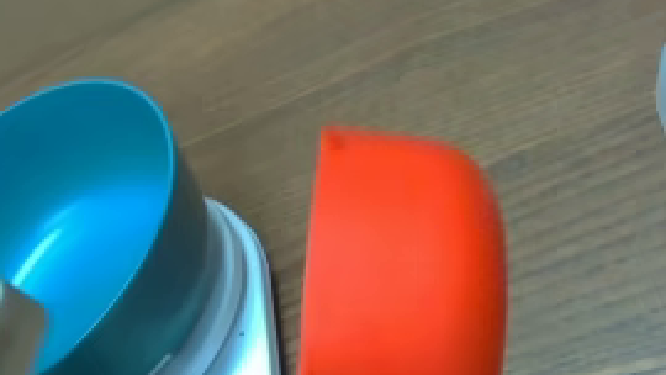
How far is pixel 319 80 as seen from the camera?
0.478 meters

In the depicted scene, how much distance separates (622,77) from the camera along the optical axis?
0.389 m

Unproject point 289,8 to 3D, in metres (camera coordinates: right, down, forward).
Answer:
(-0.028, -0.114, 0.533)

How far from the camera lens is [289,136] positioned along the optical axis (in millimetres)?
459

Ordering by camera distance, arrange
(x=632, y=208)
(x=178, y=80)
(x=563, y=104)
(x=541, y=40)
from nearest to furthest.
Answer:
(x=632, y=208) → (x=563, y=104) → (x=541, y=40) → (x=178, y=80)

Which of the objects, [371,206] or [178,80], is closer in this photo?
[371,206]

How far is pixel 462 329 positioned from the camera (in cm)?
10.2

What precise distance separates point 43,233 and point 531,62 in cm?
26.6

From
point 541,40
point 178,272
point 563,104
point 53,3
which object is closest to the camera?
point 178,272

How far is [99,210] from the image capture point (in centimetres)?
41.0

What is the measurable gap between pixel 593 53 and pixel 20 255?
30.7cm

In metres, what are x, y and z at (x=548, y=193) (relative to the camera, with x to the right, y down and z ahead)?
(0.097, 0.004, 0.365)

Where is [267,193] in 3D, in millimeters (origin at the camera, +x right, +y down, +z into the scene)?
(-36, 4, 439)

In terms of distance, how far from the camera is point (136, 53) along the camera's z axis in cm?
57.9

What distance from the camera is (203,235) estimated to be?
0.340m

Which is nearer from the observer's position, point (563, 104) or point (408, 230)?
point (408, 230)

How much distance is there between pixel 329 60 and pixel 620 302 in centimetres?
23.5

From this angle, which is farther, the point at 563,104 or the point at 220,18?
the point at 220,18

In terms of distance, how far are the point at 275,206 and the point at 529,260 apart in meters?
0.144

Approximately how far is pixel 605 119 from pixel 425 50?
0.384 ft

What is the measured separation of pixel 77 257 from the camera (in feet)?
1.326

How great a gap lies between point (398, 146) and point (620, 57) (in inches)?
12.22

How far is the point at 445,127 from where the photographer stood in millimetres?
415
